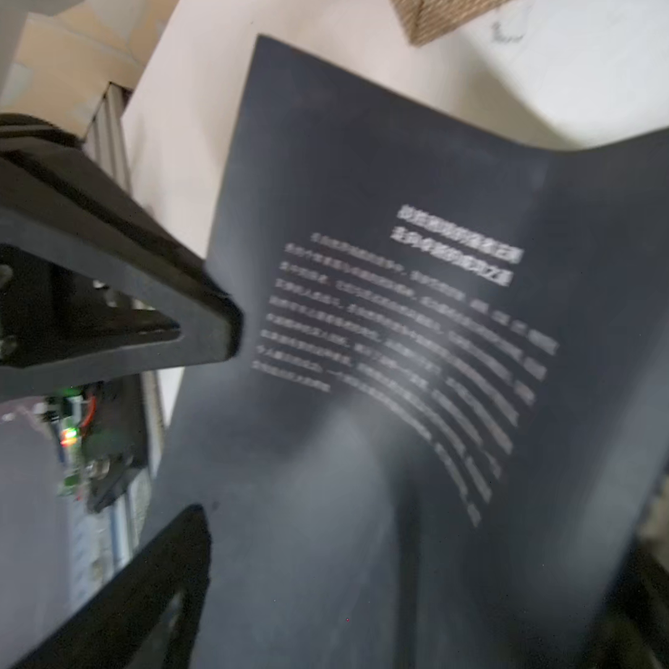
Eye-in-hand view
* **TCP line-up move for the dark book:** 29 millimeters to the right, then 39 millimeters up
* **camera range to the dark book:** 107 millimeters
